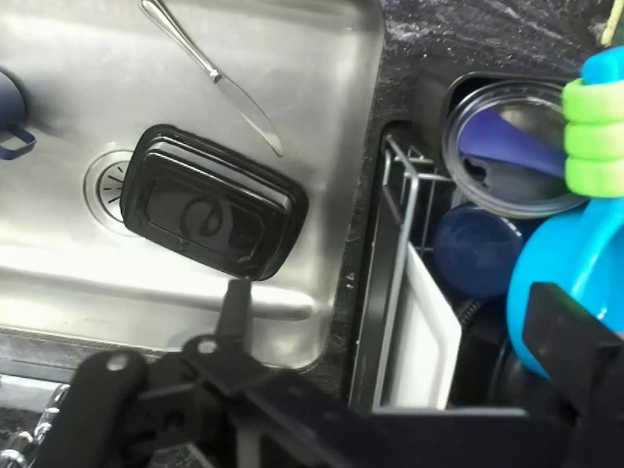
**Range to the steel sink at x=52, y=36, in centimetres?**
55.1 cm from the camera.

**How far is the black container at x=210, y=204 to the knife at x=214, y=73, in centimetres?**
Straight line: 14.6 cm.

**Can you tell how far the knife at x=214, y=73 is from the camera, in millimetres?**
Roughly 561 mm.

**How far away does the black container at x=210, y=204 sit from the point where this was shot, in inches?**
Roughly 23.2 in from the viewpoint.

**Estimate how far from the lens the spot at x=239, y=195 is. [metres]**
The spot at x=239, y=195 sits about 0.581 m away.

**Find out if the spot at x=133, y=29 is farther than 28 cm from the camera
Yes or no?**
yes

